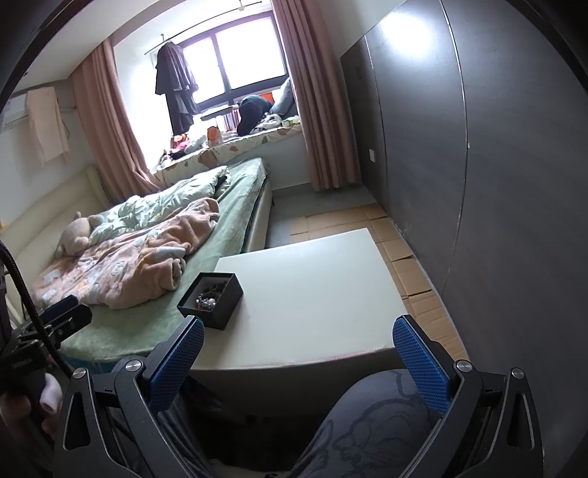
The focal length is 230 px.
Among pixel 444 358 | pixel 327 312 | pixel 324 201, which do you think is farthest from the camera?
pixel 324 201

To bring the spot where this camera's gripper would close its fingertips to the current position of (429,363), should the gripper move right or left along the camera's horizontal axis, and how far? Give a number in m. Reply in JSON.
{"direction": "right", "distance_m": 0.051}

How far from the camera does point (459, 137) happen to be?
1.584 feet

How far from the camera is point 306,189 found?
2.036 metres

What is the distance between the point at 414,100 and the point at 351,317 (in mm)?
841

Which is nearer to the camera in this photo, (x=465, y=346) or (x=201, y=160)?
(x=465, y=346)

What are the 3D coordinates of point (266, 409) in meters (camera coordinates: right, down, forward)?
(-0.084, 0.430, 0.512)

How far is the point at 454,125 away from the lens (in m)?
0.488

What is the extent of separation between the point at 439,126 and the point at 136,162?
241.0 cm

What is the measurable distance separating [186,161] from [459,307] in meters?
2.287

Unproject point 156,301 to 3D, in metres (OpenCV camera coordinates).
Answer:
(-0.404, 0.138, 0.551)

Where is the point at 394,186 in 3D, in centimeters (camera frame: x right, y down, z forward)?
(55.8, -38.3, 117.7)

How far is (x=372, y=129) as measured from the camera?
1266 millimetres

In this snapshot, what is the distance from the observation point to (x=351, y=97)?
57.52 inches

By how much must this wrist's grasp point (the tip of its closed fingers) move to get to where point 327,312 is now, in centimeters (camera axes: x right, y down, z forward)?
(5.5, 7.5, 28.4)

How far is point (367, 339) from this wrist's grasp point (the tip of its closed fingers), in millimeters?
262

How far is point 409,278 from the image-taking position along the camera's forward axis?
972 millimetres

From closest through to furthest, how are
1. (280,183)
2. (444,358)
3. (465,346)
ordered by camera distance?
1. (444,358)
2. (465,346)
3. (280,183)

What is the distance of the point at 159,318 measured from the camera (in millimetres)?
492

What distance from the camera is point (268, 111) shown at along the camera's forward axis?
2.037 m

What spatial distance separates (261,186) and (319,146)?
57.1cm

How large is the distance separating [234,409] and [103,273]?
2.221 feet

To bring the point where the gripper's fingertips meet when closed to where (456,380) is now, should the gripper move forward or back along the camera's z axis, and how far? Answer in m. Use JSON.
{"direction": "back", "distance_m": 0.072}

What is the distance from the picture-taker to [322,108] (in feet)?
4.856

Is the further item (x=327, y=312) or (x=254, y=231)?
(x=254, y=231)

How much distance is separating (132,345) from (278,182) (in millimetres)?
1824
